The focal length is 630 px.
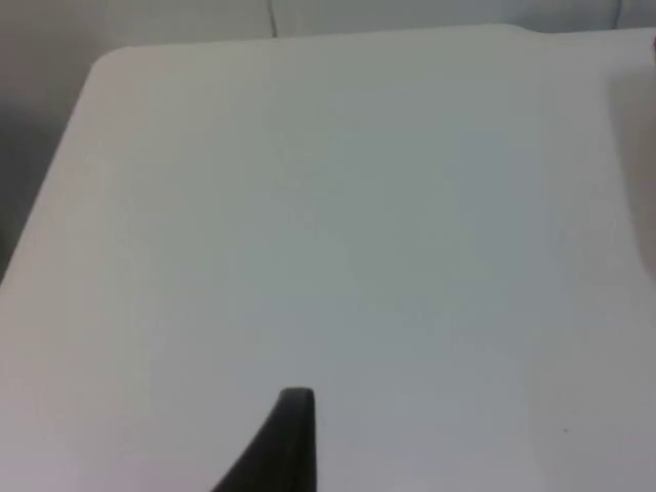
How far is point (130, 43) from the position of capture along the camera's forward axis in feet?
2.446

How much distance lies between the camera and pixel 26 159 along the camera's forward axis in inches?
34.68

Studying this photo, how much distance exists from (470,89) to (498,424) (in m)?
0.376

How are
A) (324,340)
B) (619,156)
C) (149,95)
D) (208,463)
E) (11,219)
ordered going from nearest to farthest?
(208,463), (324,340), (619,156), (149,95), (11,219)

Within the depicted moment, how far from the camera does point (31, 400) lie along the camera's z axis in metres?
0.454

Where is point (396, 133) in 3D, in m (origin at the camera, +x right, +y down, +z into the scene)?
(0.063, -0.122, 0.622)

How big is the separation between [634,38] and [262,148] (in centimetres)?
43.4

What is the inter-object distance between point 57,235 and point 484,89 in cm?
44.1

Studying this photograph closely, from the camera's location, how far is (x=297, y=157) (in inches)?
23.95

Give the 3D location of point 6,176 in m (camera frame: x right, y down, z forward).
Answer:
(-0.463, -0.115, 0.903)

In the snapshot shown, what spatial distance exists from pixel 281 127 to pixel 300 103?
1.73 inches

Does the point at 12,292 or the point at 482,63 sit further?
the point at 482,63

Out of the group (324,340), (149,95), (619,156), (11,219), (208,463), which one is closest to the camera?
(208,463)

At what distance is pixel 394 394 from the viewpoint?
17.24 inches

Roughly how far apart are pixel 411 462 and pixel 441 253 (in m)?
0.180

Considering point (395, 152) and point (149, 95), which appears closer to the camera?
point (395, 152)

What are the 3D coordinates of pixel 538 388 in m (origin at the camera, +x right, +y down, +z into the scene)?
(0.142, 0.090, 0.434)

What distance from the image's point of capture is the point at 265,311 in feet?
1.613

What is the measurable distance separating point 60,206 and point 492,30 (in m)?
0.507

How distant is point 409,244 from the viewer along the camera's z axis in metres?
0.527

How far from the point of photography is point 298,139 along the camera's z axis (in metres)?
0.626

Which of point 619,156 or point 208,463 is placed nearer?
point 208,463

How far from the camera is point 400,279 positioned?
503 millimetres
